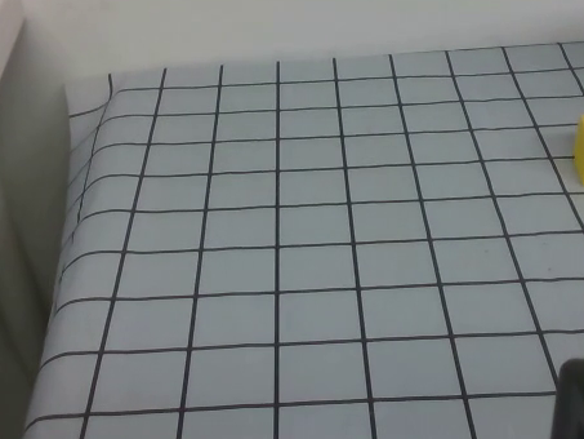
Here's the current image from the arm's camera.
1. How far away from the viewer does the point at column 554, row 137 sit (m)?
0.630 meters
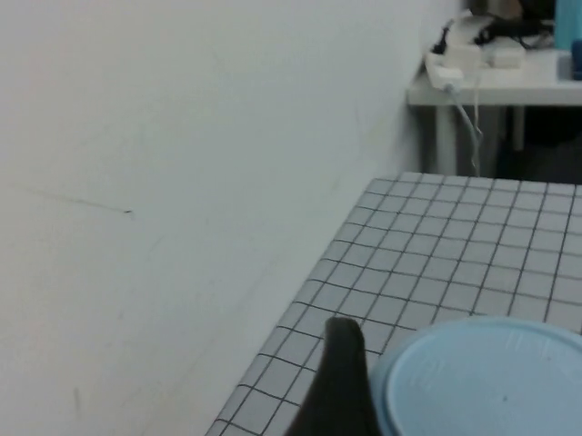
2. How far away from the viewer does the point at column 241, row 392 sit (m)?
0.690 meters
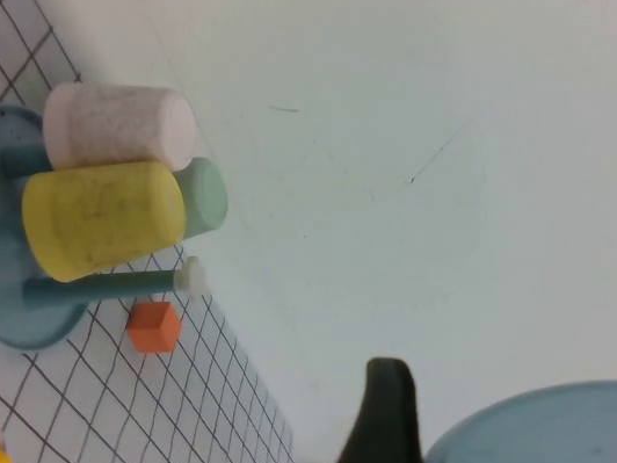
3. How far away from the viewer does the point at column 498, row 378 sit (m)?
0.960 meters
